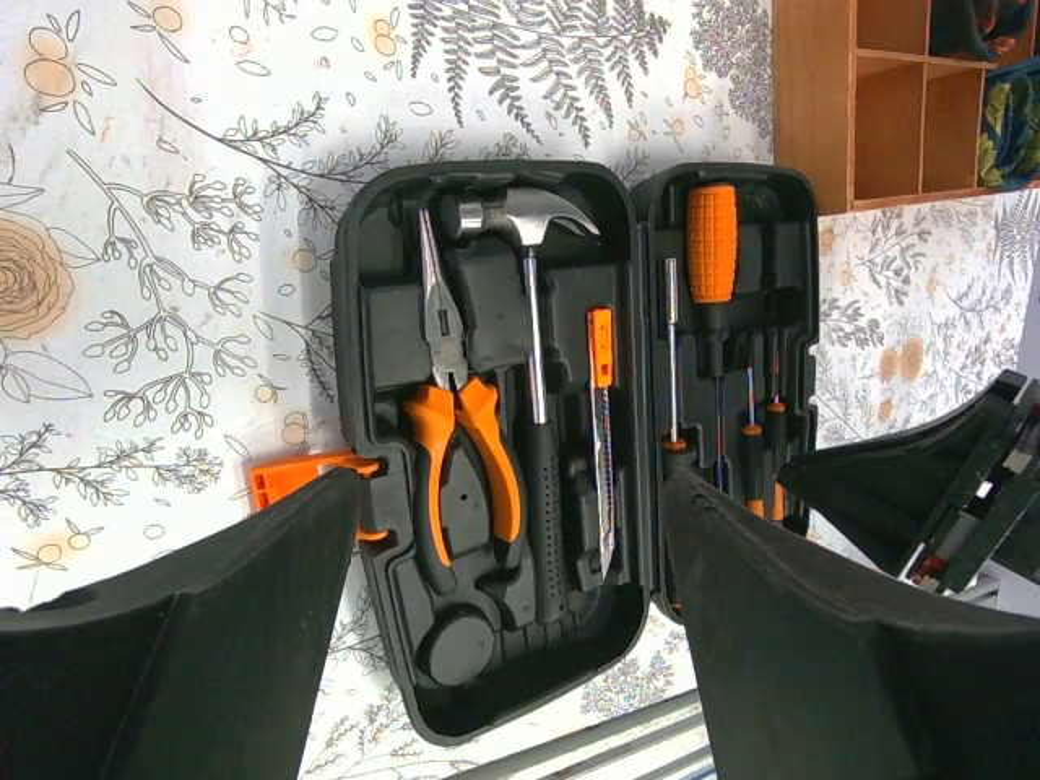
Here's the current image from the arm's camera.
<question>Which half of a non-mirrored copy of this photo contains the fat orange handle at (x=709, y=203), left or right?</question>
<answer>Right</answer>
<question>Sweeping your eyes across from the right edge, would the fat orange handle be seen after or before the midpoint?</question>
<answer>Before</answer>
